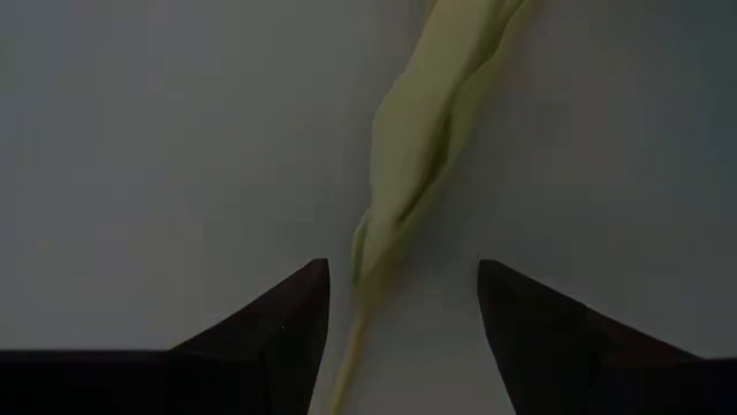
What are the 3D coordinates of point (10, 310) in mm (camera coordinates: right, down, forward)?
(-145, 41, 149)

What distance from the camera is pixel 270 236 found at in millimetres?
125

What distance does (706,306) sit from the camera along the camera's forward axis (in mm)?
104

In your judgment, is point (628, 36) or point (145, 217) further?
point (145, 217)

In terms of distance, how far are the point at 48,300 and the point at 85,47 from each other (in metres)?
0.097

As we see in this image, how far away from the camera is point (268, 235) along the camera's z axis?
0.125 meters

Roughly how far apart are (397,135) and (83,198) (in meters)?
0.118

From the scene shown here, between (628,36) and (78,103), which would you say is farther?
(78,103)

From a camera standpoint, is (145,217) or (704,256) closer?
(704,256)

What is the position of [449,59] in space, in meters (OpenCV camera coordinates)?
(0.020, -0.039, 0.098)

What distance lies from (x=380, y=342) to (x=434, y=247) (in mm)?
37

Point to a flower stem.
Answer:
(426, 127)

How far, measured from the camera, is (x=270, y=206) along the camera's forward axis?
0.405 ft

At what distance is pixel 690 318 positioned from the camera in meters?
0.105

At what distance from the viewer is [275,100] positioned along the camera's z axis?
118mm

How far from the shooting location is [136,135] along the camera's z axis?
0.420ft

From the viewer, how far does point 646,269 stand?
0.105 m
